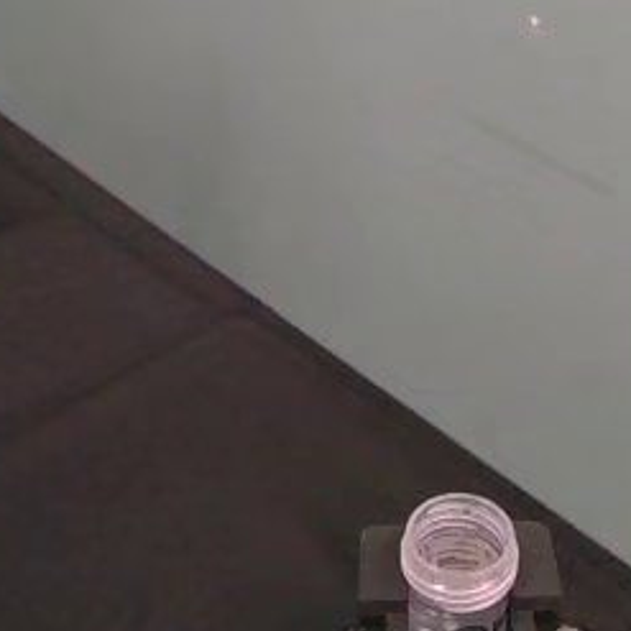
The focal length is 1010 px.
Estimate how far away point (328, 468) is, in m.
0.367
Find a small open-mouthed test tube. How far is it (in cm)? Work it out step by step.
Location: (463, 560)
Edges: (410, 625), (507, 625)
Size in the image = 507 - 410 = 97 px
Physical size ≈ 1.4 cm
Distance from the camera = focal length * physical size / size in the image = 1010 * 1.4 / 97 = 14.6 cm
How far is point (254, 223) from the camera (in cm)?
87.1
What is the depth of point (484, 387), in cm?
80.4
